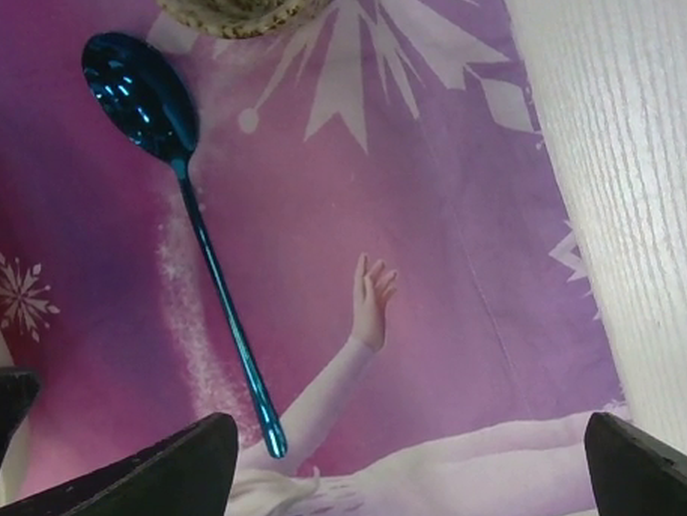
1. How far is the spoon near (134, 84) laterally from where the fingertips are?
4.4 in to the left
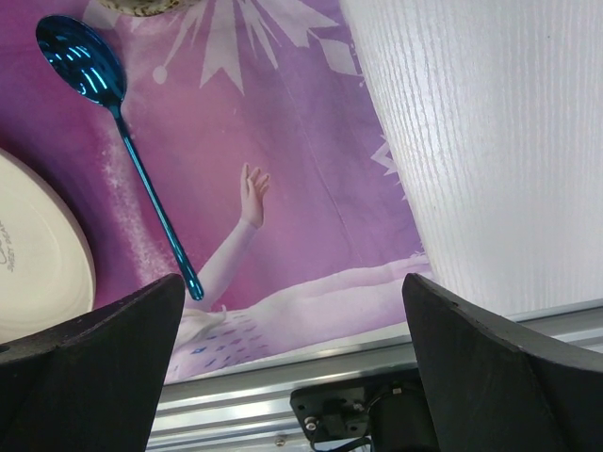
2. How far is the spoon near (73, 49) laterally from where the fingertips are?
4.8 in to the left
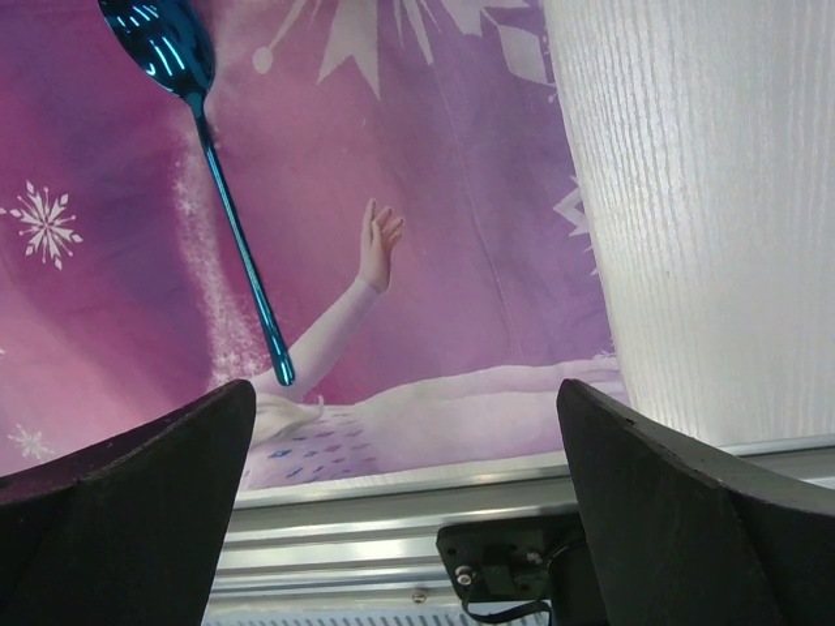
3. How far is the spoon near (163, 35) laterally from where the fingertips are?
3.8 in to the left
